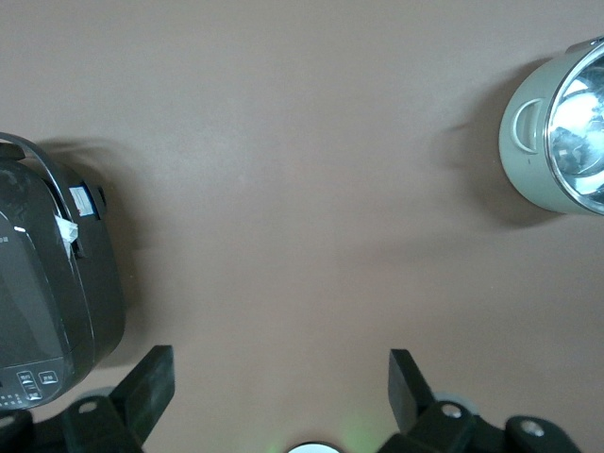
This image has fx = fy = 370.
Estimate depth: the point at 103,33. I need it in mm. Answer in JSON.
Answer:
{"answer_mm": 581}
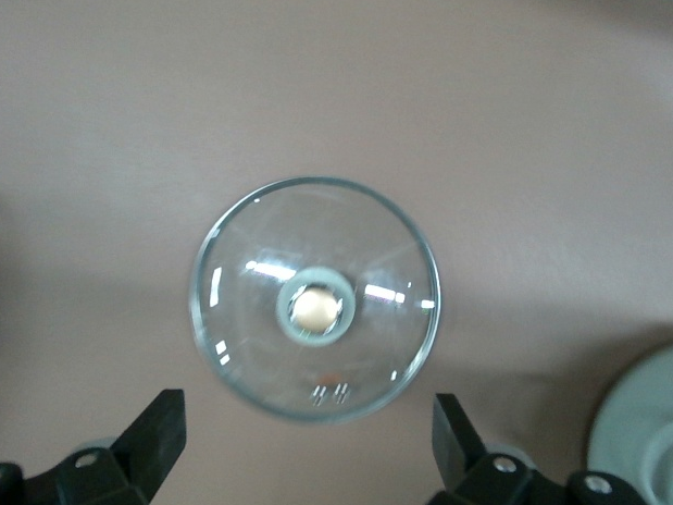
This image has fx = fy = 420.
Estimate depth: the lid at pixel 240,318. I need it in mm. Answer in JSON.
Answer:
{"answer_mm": 403}
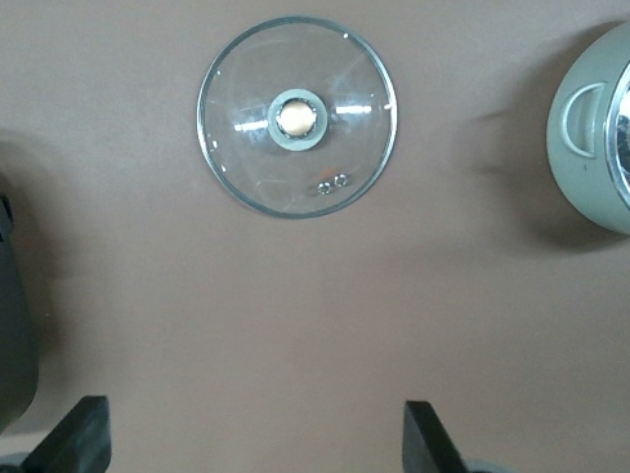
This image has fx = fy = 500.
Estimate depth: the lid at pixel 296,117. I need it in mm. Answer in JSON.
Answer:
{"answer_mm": 570}
